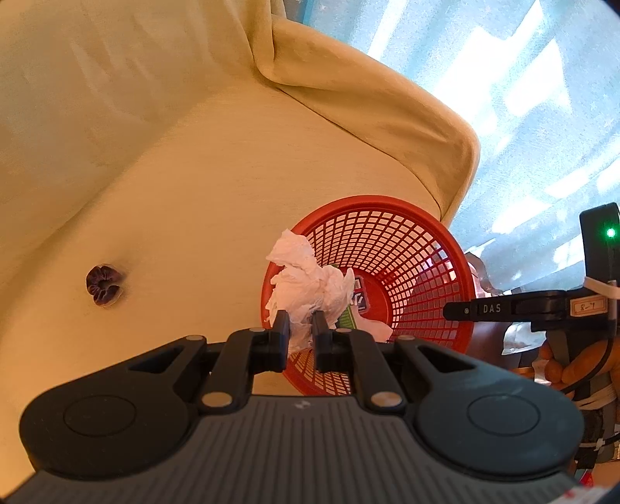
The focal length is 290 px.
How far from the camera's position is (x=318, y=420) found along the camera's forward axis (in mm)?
56

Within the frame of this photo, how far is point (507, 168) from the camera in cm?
59.4

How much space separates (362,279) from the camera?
412 mm

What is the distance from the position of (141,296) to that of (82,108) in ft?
0.92

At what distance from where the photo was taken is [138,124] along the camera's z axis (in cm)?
40.1

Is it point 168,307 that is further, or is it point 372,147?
point 372,147

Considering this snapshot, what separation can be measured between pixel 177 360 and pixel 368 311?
354mm

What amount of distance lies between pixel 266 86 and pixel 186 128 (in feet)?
0.75

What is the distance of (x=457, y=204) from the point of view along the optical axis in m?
0.57

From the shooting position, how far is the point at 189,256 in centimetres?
40.7

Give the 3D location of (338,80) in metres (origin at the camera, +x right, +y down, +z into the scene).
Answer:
(0.067, -0.344, 0.519)

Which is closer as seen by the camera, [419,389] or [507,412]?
[507,412]

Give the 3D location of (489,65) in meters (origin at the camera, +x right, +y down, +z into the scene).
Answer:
(0.397, -0.398, 0.437)

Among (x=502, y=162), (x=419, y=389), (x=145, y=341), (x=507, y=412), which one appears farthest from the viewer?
(x=502, y=162)

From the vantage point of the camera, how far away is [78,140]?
0.963 ft

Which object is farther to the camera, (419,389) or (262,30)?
(262,30)

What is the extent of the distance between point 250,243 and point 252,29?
1.497 feet

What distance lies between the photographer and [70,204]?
1.125 ft

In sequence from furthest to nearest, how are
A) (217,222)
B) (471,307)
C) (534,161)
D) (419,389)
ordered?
(534,161) → (217,222) → (471,307) → (419,389)

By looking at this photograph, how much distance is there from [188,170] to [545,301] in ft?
1.67

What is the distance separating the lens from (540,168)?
496mm

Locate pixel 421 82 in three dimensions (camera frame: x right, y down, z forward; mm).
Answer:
(268, -388, 557)

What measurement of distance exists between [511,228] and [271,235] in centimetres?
66.0
